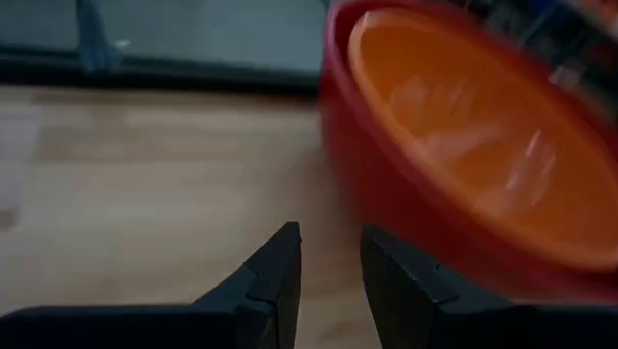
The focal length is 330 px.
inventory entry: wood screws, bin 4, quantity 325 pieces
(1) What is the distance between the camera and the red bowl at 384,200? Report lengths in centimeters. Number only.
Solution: 18.4
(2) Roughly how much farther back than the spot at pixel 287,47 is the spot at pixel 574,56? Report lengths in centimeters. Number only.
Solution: 200.0
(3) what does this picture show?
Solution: a blurry, dim view past two dark gripper fingers toward a light wooden surface with a red container that's orange inside.
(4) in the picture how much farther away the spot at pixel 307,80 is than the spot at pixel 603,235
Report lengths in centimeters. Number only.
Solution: 11.2
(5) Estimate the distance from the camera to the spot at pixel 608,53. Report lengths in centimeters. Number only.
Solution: 238.5
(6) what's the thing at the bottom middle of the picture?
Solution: a pair of black gripper fingers
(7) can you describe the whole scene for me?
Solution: the view is dark and out of focus, looking at a pale wooden surface with black gripper fingers along the bottom edge. a rounded red container with an orange inside takes up the right side. there's a grayish area behind the wood at the top, and some dark blurry clutter in the top right corner.
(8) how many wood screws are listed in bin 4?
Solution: the entry lists 325 pieces.
